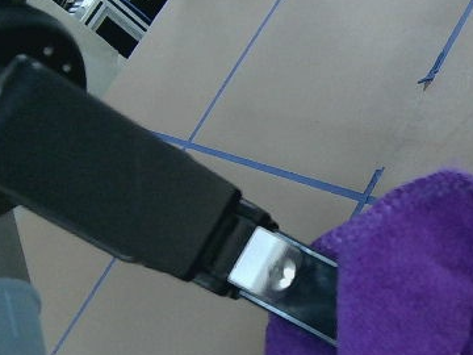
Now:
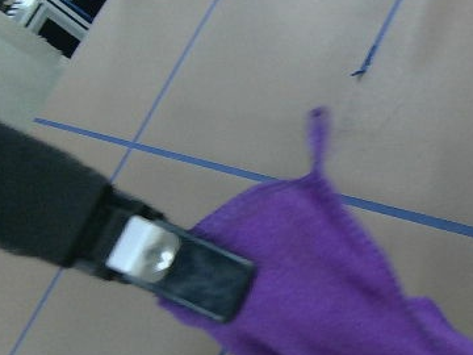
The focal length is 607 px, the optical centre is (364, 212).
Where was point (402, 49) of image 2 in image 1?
out of view
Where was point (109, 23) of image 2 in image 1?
[169, 22]
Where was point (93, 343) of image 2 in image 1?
[139, 345]
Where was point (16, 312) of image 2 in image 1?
[63, 307]
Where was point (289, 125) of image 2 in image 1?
[350, 132]
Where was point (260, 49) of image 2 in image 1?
[322, 53]
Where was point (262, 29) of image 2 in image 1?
[324, 33]
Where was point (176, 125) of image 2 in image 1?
[232, 127]
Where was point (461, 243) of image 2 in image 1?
out of view
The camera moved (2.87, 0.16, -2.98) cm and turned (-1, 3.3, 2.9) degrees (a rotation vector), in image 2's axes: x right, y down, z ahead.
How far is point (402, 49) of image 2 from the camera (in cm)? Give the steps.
Match in image 1: out of view, so can't triangulate
Estimated depth ≈ 71.5 cm
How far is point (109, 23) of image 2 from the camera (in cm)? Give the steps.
Match in image 1: (169, 22)
Lens distortion: small
Without the rotation = (169, 22) rotated by (1, -3.3, -2.9) degrees = (118, 17)
Parallax in x = 118 - 109 = 9 px, too small to triangulate
Estimated depth ≈ 122.0 cm
